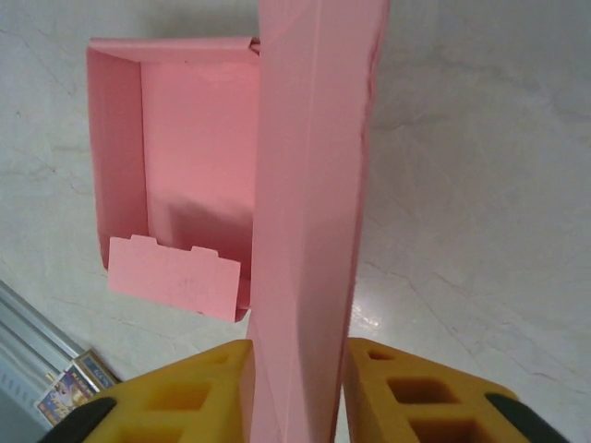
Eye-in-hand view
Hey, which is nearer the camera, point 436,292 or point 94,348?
point 436,292
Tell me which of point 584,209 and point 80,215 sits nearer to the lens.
point 584,209
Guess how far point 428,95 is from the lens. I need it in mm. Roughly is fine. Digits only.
193
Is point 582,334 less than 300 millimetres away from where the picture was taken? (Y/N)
Y
